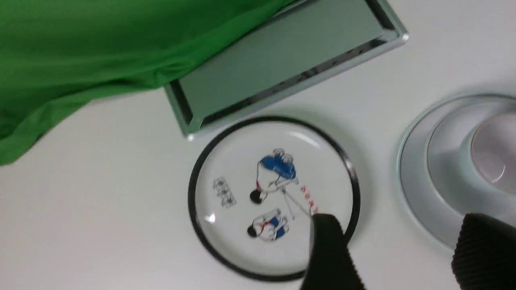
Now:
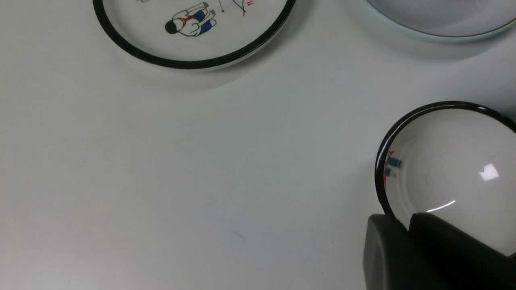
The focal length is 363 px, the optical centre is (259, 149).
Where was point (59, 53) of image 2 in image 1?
[165, 250]
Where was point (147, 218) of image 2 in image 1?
out of view
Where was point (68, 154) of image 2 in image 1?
out of view
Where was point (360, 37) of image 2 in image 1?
[417, 244]
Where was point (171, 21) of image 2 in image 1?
[252, 226]
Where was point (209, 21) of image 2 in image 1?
[282, 227]
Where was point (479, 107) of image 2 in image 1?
out of view
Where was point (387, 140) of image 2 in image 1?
out of view
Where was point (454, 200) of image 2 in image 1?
out of view
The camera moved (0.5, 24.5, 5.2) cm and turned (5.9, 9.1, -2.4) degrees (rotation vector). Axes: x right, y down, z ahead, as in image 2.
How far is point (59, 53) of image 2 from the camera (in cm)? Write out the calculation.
Match in image 1: (165, 250)
Lens distortion: small
Corrected for the turn = (165, 250) rotated by (-5.9, -9.1, 2.4) degrees = (90, 293)
Parallax in y = 293 − 53 = 240 px
Pixels from centre = 293 − 149 = 144 px
Depth = (focal length × move down − pixels from centre × move ahead) / parallax = (363 × 24.5 − 144 × 5.2) / 240 = (8893.5 − 748.8) / 240 = 8144.7 / 240 = 33.9 cm
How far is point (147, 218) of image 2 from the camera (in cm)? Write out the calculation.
Match in image 1: out of view, so can't triangulate
Estimated depth ≈ 29.1 cm
